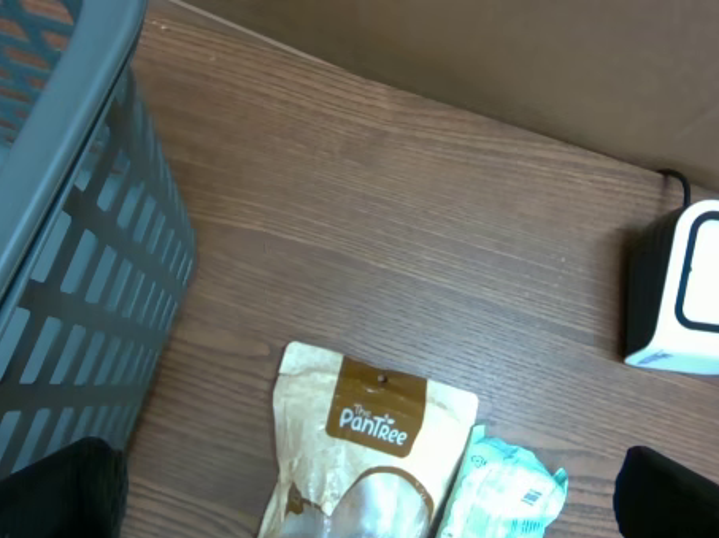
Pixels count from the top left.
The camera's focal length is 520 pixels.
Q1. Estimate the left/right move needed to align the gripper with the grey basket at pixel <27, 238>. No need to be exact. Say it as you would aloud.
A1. Ten centimetres to the left.

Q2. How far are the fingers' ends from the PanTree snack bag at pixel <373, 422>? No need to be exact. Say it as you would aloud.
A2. Twenty-eight centimetres.

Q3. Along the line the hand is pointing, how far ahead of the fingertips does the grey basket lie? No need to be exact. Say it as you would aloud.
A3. Seven centimetres.

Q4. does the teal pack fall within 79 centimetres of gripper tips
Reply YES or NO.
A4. YES.

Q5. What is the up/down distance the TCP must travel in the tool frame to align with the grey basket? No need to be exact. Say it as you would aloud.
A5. Two centimetres up.

